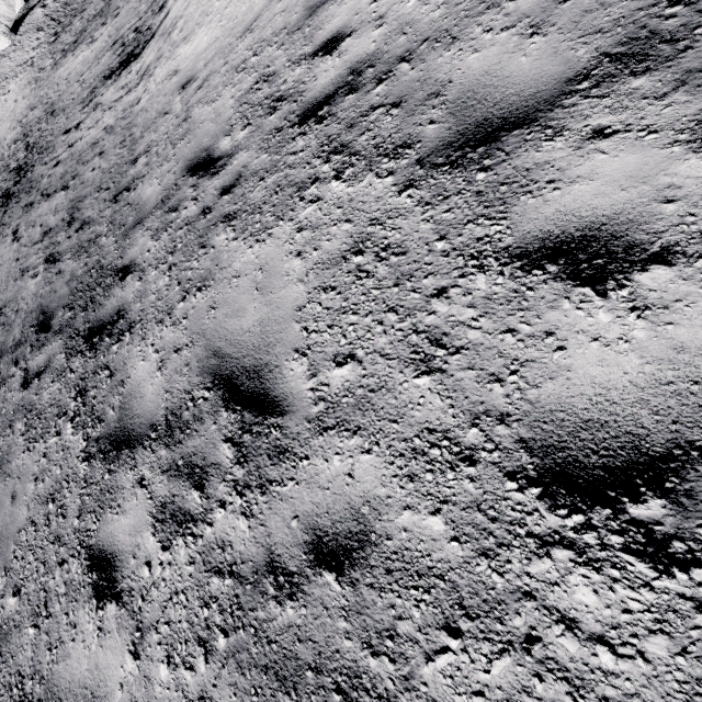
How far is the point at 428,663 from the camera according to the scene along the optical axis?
1538 millimetres

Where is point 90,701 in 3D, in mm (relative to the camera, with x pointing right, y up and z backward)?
(-1848, -2486, -2490)

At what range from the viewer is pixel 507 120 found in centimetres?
228

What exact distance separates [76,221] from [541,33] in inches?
383

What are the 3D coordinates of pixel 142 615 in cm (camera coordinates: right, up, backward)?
(-150, -190, -252)

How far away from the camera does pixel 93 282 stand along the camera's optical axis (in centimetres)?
585

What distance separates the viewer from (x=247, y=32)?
6078 millimetres

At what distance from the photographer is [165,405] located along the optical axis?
3.31m

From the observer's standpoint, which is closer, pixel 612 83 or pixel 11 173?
pixel 612 83

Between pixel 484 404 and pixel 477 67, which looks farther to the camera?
pixel 477 67

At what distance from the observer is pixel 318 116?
12.0 feet

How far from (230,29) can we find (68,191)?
677 centimetres

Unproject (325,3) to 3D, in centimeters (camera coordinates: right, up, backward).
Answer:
(-33, 448, -453)

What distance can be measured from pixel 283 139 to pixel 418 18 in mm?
1698

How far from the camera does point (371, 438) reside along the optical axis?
2.05 meters

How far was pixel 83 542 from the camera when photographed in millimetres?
3205

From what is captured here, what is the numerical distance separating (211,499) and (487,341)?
2202 millimetres

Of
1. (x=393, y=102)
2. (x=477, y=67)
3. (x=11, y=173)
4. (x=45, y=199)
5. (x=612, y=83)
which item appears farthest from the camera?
(x=11, y=173)

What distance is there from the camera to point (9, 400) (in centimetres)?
556

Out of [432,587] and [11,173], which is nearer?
[432,587]

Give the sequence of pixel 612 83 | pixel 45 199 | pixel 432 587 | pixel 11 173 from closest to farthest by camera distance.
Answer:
pixel 432 587 < pixel 612 83 < pixel 45 199 < pixel 11 173

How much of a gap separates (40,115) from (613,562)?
123ft

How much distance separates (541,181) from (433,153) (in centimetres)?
85
